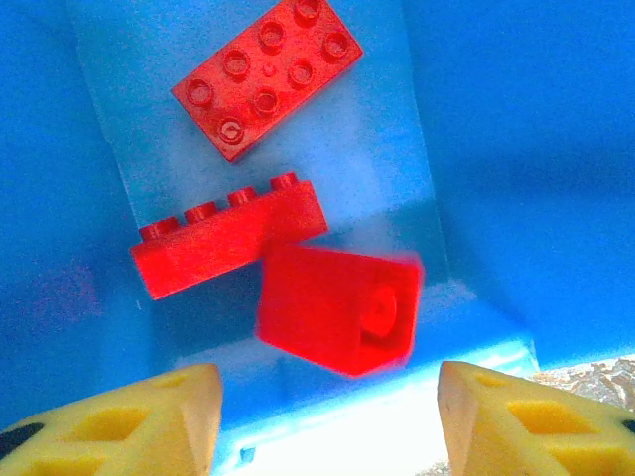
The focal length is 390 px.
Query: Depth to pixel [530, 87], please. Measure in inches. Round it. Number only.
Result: 4
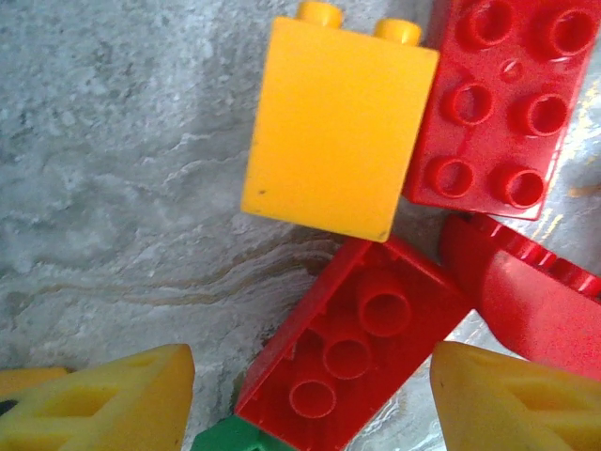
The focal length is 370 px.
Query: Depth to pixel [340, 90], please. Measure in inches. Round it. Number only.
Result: 3
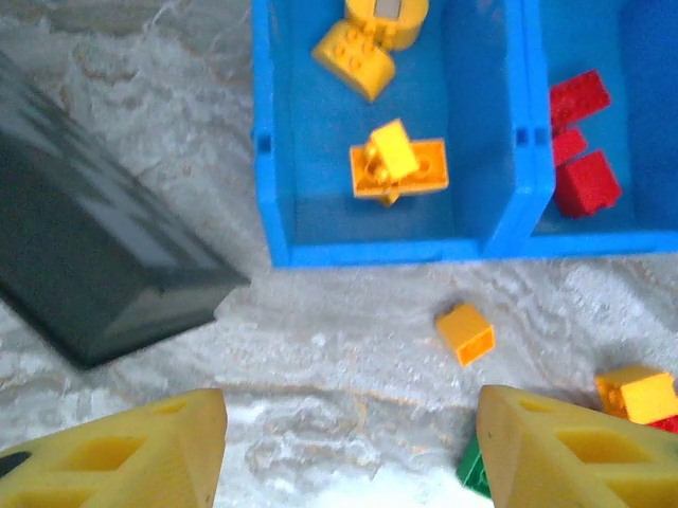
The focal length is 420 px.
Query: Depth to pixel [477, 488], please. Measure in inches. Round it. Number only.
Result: 12
